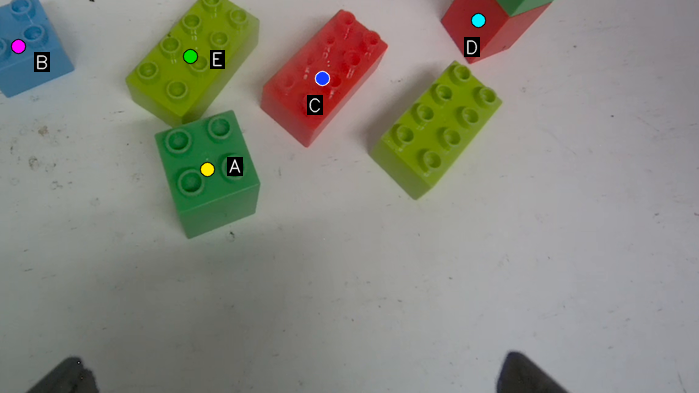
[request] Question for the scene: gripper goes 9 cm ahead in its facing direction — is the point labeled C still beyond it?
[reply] yep
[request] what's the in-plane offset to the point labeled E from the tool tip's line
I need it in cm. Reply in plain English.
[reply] To line the gripper up with the point labeled E, it should move 5.0 cm left and 3.4 cm up.
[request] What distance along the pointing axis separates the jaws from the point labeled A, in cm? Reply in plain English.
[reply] In the gripper's forward direction, the gap from the tips to the point labeled A measures 7.0 cm.
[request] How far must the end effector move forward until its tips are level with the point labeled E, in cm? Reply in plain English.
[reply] Ignoring sideways offset, the point labeled E is ahead of the fingertips along the gripper's axis by 12.8 cm.
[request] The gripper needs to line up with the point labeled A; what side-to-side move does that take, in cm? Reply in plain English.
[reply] Laterally, the point labeled A lies away from the gripper tips by 3.3 cm left.
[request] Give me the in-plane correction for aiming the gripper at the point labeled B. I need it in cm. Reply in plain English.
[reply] The in-plane displacement between the gripper axis and the point labeled B amounts to 12.3 cm left and 4.1 cm up.
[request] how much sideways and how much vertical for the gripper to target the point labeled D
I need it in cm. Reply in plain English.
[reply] Lining up the fingers on the point labeled D means moving them 9.8 cm right and 4.2 cm up.
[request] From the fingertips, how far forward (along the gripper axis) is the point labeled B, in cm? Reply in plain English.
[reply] In the pointing direction, the distance still to close between the jaws and the point labeled B is 11.9 cm.
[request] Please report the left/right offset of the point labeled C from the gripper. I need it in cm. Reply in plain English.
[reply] The sideways correction needed to align the end effector with the point labeled C is 1.3 cm right.
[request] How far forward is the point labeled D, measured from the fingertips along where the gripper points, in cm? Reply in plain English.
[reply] The approach depth from the fingertips to the point labeled D is about 16.5 cm.
